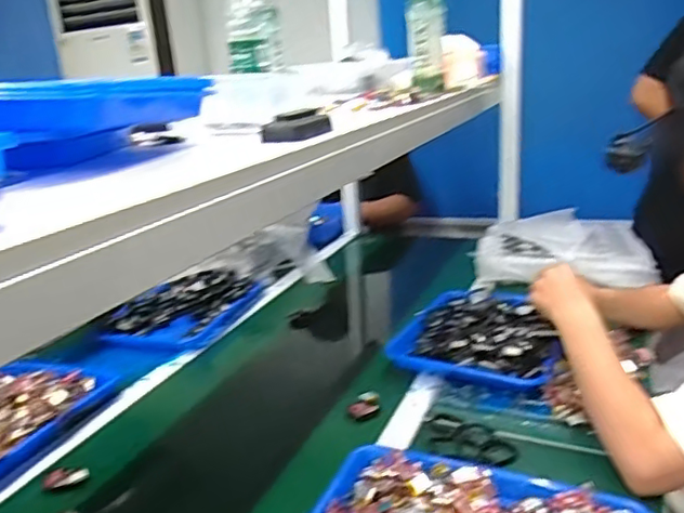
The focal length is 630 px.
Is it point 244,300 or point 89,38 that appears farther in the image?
point 89,38

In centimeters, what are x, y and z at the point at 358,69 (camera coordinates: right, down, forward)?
(3.4, -38.7, 131.7)

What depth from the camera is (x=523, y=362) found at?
36.86 inches

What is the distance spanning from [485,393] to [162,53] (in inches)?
71.50

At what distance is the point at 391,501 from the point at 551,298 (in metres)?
0.354

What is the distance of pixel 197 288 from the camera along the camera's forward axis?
133.5cm

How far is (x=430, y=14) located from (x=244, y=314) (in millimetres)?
674

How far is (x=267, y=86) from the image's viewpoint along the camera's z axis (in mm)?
1341

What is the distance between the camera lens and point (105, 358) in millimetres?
1069

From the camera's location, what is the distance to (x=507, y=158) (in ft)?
5.115

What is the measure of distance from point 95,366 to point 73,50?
65.07 inches

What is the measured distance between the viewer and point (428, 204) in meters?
2.164

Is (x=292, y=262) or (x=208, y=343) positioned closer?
(x=208, y=343)

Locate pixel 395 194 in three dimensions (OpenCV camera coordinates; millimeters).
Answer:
(181, -211, 2163)

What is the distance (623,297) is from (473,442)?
1.584ft

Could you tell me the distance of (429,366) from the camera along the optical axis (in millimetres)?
978

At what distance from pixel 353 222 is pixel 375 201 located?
43.4 cm

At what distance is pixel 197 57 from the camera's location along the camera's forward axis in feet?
7.626

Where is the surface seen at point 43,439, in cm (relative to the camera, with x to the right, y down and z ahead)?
(-41.4, 25.5, 86.2)

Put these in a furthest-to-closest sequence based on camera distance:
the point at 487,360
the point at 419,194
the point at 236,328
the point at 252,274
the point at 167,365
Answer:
the point at 419,194, the point at 252,274, the point at 236,328, the point at 167,365, the point at 487,360

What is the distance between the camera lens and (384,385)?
0.976 metres

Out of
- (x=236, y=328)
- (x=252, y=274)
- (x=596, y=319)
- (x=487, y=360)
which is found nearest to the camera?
(x=596, y=319)

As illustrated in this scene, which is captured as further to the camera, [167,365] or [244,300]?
[244,300]
